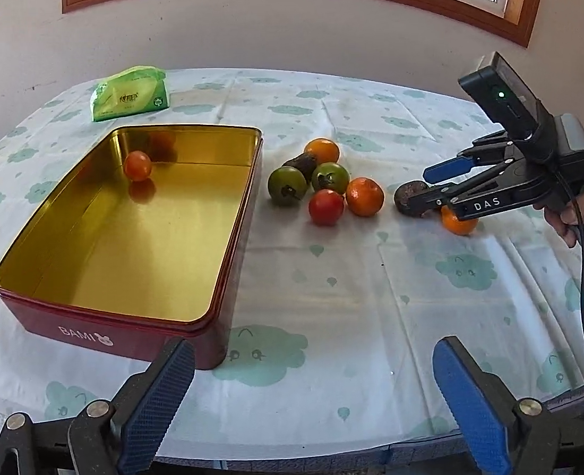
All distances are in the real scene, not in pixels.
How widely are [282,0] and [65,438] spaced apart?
99.6 centimetres

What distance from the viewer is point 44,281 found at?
219 mm

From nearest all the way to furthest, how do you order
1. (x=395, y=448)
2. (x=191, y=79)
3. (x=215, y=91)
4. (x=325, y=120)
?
(x=395, y=448), (x=325, y=120), (x=215, y=91), (x=191, y=79)

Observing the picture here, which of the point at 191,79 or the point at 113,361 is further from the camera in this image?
the point at 191,79

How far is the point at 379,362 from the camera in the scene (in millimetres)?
198

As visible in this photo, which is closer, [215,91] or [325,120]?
[325,120]

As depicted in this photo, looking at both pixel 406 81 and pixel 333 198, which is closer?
pixel 333 198

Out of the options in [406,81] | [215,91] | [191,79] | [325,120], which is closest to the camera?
[325,120]

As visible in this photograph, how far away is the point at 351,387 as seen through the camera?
7.26 inches

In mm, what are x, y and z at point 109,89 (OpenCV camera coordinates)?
(-300, -241, 435)

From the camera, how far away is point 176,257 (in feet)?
0.83

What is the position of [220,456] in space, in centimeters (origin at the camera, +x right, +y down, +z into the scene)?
(-4.2, 11.9, 14.8)

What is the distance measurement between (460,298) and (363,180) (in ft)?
0.46

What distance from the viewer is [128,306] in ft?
0.70

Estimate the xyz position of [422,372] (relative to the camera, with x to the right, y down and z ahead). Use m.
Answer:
(0.086, 0.089, 0.192)

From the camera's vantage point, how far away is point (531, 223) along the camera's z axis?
1.100 feet

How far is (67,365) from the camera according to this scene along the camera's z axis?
0.17m

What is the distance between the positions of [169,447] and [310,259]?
17.5cm

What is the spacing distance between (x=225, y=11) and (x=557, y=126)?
0.90m

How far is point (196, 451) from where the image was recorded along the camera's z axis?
14.8 cm

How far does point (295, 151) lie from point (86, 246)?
0.860ft

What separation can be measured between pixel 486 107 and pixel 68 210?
35.6 centimetres

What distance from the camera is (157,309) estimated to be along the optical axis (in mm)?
215
